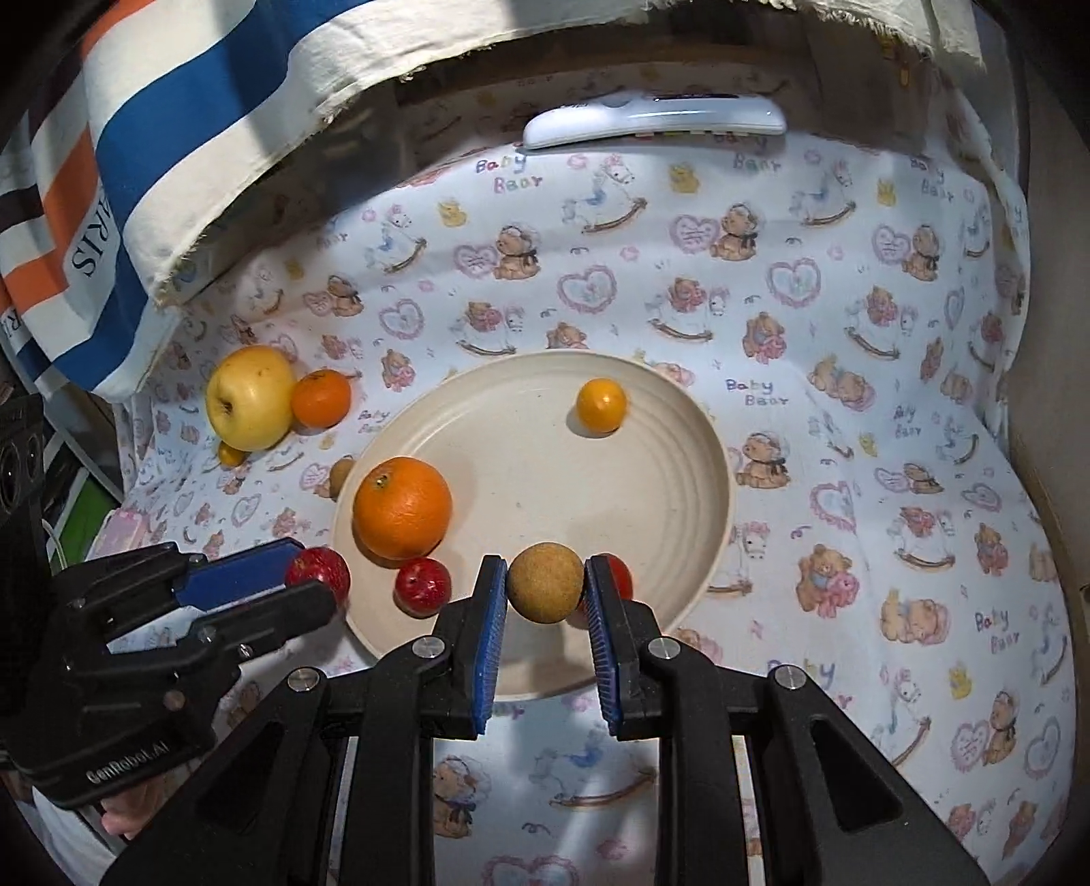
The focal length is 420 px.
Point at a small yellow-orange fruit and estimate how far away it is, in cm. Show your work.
Pixel: (601, 406)
Edges: (597, 435), (605, 378)
Span in pixels = √((605 - 597)² + (435 - 378)²) = 58 px
True span ≈ 3.0 cm
Depth = focal length · true span / span in pixels = 420 · 3.0 / 58 = 21.7 cm
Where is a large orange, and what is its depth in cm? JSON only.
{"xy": [402, 508], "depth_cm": 17.7}
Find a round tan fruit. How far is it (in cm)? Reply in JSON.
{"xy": [546, 581], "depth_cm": 10.9}
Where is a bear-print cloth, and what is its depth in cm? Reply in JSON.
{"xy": [852, 341], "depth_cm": 20.3}
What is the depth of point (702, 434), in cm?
18.8
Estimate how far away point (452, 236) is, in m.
0.222
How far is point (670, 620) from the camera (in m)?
0.133
